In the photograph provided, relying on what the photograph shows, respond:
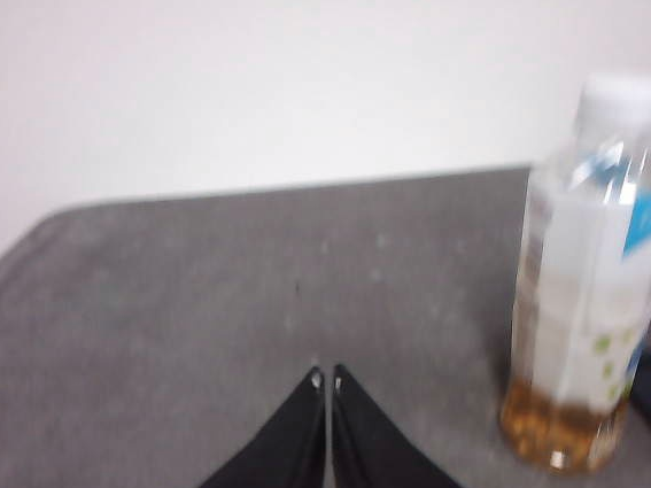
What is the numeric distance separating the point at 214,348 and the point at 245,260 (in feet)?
0.47

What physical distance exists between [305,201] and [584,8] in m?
0.41

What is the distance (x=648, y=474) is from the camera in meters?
0.28

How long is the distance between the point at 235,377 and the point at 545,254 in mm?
244

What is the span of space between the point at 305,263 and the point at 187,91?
0.28m

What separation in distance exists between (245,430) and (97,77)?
19.43 inches

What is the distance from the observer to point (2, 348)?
434mm

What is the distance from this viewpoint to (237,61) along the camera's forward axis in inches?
25.08

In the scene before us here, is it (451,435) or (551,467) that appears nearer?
(551,467)

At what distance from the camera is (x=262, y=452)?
83mm

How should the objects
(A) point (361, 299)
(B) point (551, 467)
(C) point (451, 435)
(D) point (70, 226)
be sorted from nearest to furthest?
(B) point (551, 467), (C) point (451, 435), (A) point (361, 299), (D) point (70, 226)

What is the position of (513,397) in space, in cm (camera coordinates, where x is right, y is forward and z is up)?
(10.4, 28.7, -8.5)

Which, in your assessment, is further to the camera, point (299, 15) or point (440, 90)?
point (440, 90)

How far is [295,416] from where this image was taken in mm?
95

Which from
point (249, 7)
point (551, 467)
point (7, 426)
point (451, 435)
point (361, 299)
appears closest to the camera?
point (551, 467)

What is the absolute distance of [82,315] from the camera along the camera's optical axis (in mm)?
470

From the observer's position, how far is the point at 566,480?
0.28m

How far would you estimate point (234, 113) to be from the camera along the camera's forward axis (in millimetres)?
664

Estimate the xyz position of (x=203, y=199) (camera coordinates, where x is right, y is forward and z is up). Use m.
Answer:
(-0.164, 0.704, 0.060)

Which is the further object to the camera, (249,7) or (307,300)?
(249,7)

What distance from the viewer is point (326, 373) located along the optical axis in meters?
0.38

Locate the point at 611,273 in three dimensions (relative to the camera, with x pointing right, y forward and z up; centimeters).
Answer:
(11.5, 21.1, -1.2)

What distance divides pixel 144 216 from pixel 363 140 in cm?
29.8
